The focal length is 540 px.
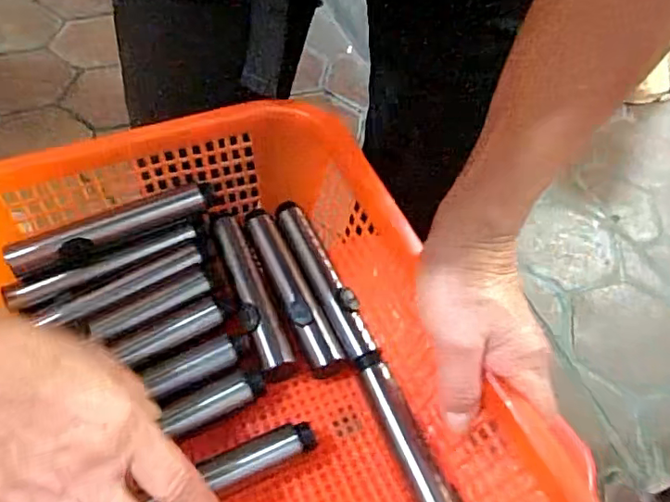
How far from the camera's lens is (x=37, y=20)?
148.3 cm

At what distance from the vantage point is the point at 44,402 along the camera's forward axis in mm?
233

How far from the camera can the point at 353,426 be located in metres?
0.36

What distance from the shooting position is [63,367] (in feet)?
0.81

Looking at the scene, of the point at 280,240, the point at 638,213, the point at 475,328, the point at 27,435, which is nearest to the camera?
the point at 27,435

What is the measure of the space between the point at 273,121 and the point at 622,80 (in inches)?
9.47

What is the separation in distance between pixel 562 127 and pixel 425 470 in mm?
211

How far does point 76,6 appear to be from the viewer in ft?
5.04

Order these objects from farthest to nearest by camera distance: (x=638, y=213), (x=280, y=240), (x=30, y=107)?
(x=30, y=107)
(x=638, y=213)
(x=280, y=240)

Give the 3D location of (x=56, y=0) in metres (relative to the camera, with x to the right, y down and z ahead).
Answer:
(-0.761, -0.678, 1.520)

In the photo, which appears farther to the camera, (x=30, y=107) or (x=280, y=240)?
(x=30, y=107)

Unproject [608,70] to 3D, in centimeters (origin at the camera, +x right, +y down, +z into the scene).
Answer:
(12.1, -7.9, 24.9)

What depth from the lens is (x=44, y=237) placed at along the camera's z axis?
0.38 metres

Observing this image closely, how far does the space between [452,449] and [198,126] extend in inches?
11.22

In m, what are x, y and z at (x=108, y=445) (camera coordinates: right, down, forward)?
(-0.105, 0.091, 0.243)

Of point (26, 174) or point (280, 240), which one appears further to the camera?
point (280, 240)

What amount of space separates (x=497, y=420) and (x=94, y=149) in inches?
12.49

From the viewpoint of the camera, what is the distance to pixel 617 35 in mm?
247

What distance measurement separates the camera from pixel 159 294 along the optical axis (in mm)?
383

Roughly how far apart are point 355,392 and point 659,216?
1.07 m

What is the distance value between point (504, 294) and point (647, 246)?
1035mm

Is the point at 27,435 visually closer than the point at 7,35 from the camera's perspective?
Yes

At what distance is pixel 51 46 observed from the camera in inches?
55.73
